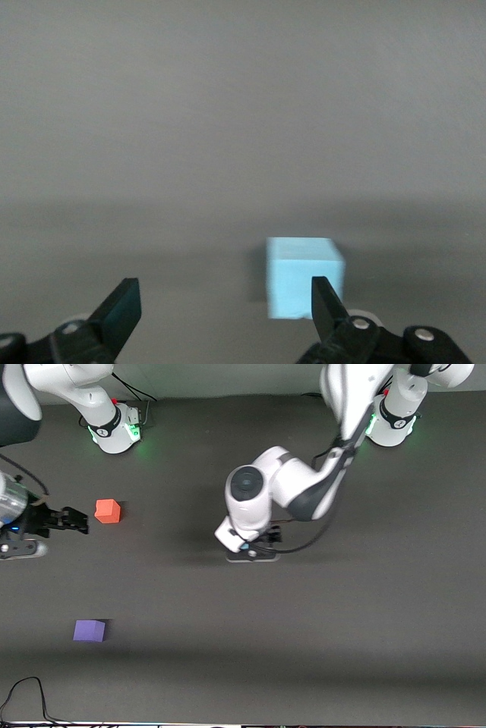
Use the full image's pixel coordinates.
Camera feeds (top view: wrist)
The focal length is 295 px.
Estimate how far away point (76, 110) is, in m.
0.310
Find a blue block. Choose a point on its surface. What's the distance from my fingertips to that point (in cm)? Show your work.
Where the fingertips would meet: pixel (227, 296), depth ≈ 16.4 cm
Blue block: pixel (300, 274), depth ≈ 26.2 cm
Forward = object depth − fingertip depth = 26.2 − 16.4 = 9.8 cm
Right of the fingertips ≈ 5.9 cm
Down from the fingertips ≈ 1.7 cm
Straight-line distance = √(forward² + right² + down²) = √(9.8² + 5.9² + 1.7²) = 11.6 cm
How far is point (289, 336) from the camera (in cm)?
34.3
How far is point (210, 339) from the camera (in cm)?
34.9
